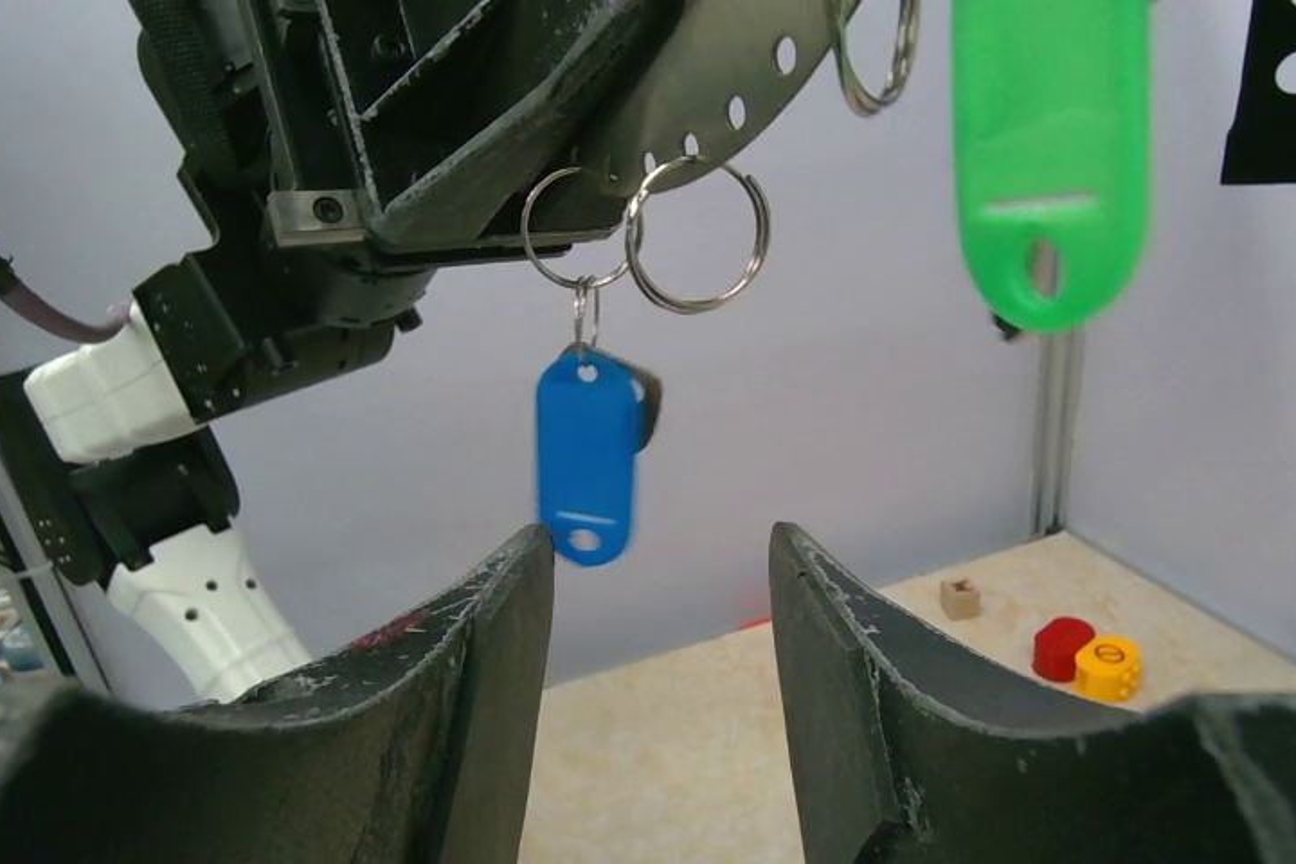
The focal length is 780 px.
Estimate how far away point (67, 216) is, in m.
0.566
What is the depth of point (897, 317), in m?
0.817
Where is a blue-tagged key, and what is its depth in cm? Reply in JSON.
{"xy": [584, 400], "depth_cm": 14.8}
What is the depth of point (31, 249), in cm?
56.5
